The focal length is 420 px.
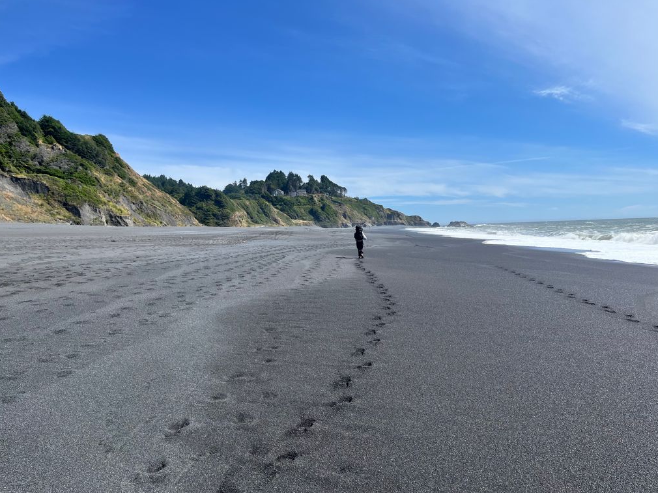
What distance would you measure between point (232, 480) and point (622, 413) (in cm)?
318

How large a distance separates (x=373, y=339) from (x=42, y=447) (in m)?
3.82

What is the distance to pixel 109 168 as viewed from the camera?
66.8 metres

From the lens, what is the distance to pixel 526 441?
3038mm

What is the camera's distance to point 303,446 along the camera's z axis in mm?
2977

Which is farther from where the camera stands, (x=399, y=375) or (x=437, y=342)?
(x=437, y=342)

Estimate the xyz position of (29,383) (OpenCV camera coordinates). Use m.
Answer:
(-2.84, 1.30, 3.95)

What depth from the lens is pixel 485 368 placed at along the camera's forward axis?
4.53 m

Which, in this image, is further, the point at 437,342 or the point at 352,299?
the point at 352,299

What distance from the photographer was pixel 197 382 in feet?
13.5

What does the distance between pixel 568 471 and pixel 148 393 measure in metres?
3.39

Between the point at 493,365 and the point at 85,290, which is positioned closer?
the point at 493,365

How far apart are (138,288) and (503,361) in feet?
24.2

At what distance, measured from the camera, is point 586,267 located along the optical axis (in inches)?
560

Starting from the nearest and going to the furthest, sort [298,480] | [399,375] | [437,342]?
[298,480]
[399,375]
[437,342]

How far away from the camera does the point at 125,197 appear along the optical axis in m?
60.9

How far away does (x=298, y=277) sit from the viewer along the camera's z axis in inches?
453

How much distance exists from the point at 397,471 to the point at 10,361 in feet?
14.1

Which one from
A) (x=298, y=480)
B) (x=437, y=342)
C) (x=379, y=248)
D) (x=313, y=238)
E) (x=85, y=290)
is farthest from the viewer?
(x=313, y=238)

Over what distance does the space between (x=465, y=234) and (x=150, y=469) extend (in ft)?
175

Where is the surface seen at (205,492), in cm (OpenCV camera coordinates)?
(-73, 147, 247)

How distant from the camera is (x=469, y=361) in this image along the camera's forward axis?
4778 mm

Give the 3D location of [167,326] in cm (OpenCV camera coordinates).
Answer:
(-234, 117, 605)
